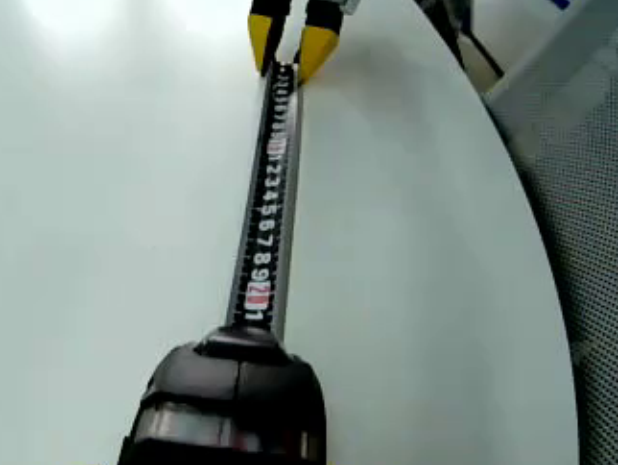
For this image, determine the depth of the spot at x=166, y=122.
25.7 centimeters or so.
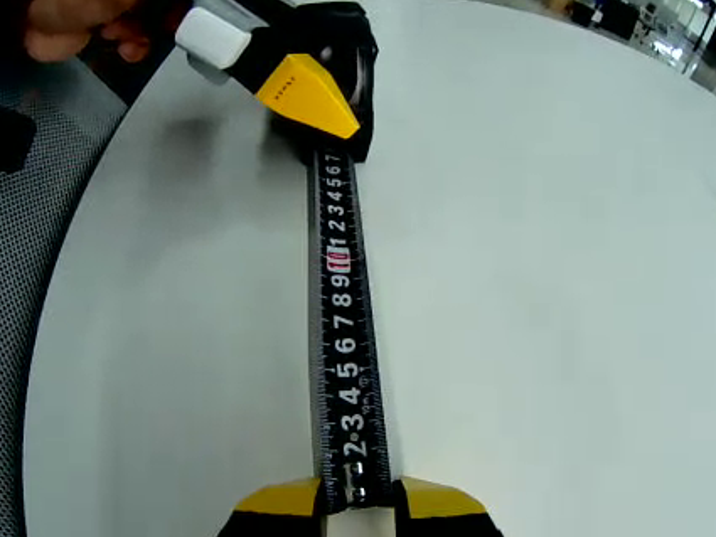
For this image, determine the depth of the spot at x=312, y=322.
14.7 centimeters or so.
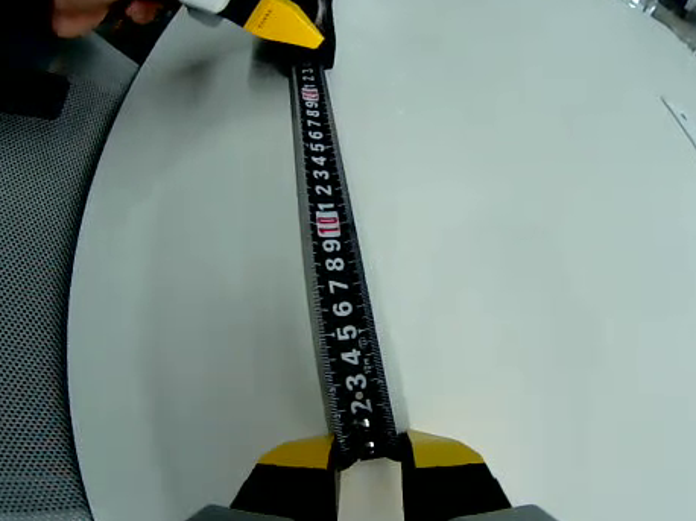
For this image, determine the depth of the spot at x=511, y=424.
11.7 centimeters or so.
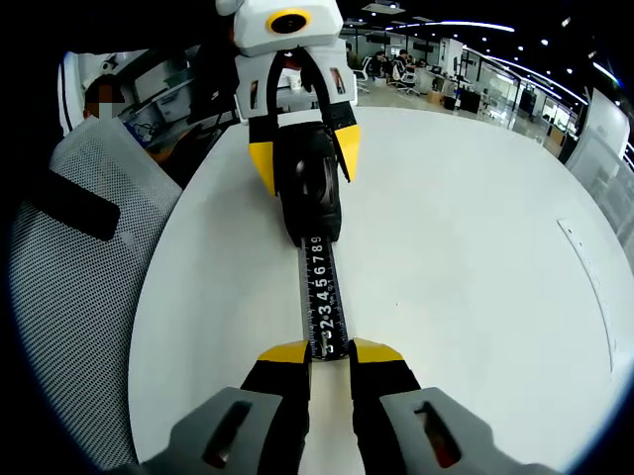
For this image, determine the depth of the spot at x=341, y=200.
21.2 centimeters or so.
